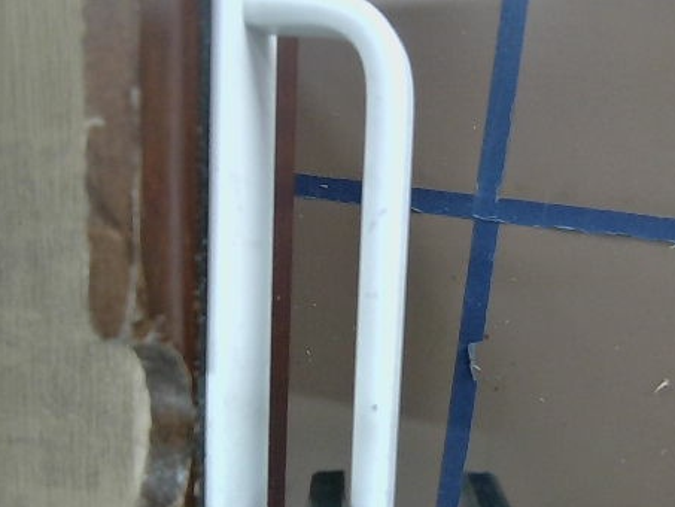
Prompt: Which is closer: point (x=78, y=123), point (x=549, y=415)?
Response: point (x=78, y=123)

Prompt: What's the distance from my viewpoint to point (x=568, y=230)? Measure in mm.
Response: 261 mm

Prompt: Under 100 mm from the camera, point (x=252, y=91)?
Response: no

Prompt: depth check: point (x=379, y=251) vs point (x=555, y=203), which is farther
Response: point (x=555, y=203)

